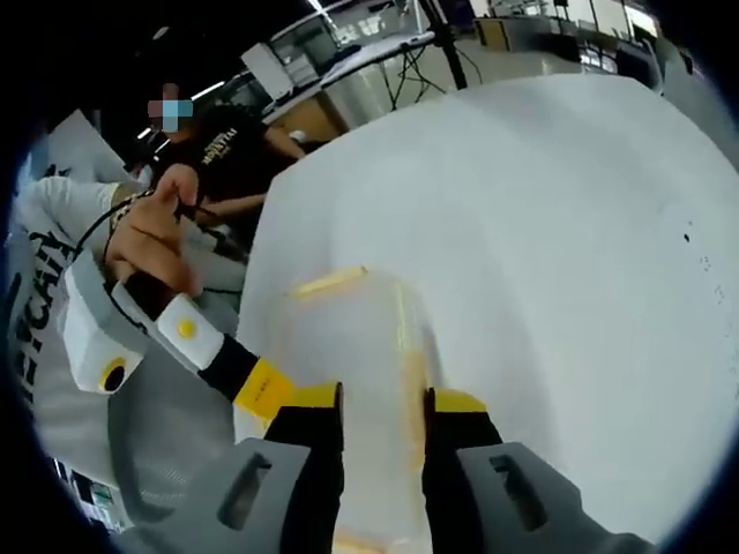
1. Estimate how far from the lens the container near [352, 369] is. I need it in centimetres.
20.7
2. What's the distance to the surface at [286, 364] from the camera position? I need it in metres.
0.241
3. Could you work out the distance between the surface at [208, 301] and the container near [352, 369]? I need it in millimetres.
258
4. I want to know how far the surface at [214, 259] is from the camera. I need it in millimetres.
338
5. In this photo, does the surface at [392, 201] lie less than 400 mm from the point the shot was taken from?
Yep.
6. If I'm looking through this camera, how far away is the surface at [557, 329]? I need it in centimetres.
15.0
